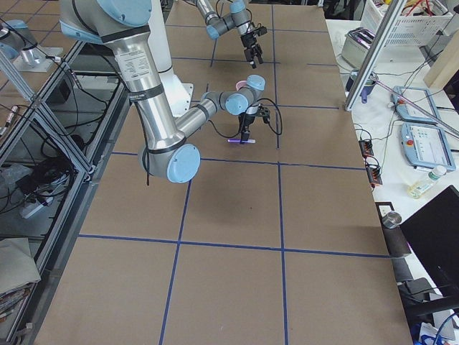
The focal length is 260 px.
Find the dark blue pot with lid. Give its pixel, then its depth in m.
(368, 89), 1.647 m
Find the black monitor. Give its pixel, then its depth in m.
(431, 234), 0.860 m
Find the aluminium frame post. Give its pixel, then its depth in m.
(371, 66), 1.202 m
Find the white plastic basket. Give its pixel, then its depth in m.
(419, 22), 1.844 m
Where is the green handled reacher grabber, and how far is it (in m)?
(424, 111), 1.447 m
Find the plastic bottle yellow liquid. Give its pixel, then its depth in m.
(417, 188), 1.207 m
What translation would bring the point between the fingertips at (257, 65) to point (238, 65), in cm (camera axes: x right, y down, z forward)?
-9.5, -10.0, 26.0
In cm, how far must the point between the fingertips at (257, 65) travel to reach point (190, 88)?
40.3
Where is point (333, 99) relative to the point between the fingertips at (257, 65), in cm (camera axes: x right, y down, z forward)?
43.5, 16.3, 7.2
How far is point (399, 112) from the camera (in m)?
1.553
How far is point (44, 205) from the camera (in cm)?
189.3
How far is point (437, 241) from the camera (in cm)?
84.2
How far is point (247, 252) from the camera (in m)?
1.001
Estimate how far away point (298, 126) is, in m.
1.384
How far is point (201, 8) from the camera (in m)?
1.481
